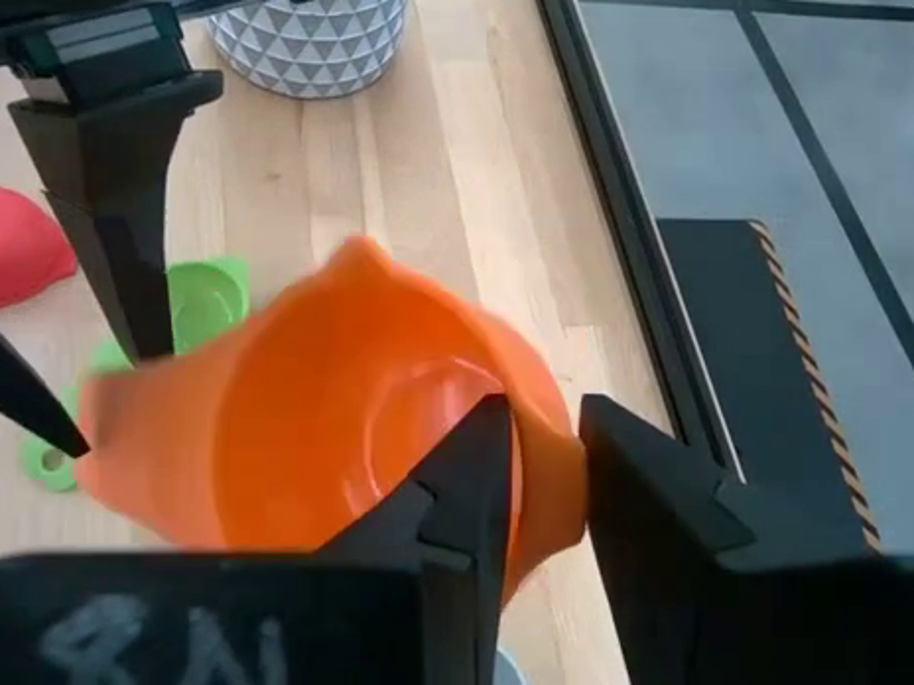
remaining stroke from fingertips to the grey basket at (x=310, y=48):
12.2 inches
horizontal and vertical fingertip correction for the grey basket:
Left: 4.5 inches, up: 3.1 inches
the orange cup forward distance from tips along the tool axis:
0.6 inches
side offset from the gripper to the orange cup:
Left: 2.2 inches
